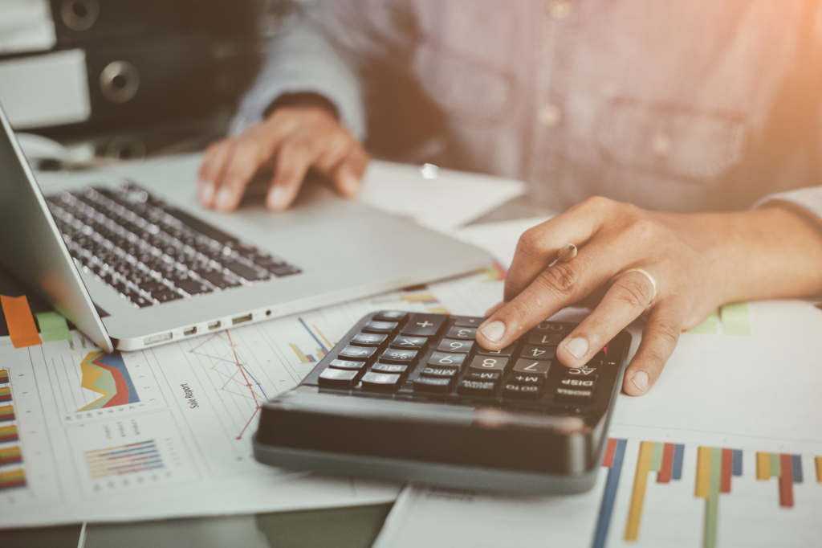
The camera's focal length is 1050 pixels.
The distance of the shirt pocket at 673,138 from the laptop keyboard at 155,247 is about 42 cm.
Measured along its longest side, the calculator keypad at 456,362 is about 13 cm.
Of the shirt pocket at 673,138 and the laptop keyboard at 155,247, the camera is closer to the laptop keyboard.
